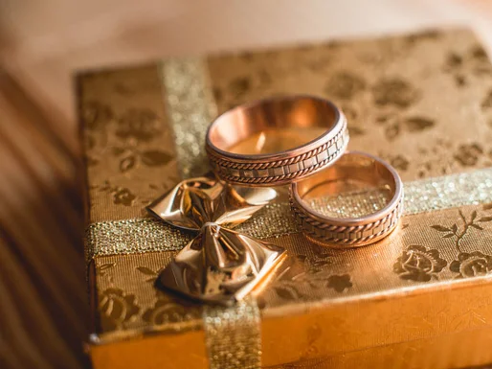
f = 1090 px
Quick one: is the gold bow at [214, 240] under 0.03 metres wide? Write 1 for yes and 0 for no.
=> 1
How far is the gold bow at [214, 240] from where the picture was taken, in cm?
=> 15.5 centimetres
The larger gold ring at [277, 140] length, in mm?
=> 23 millimetres
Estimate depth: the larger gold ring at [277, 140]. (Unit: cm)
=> 18.1 centimetres
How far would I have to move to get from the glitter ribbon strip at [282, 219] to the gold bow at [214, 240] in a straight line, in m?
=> 0.013 metres
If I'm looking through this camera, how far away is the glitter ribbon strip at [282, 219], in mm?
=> 164 millimetres
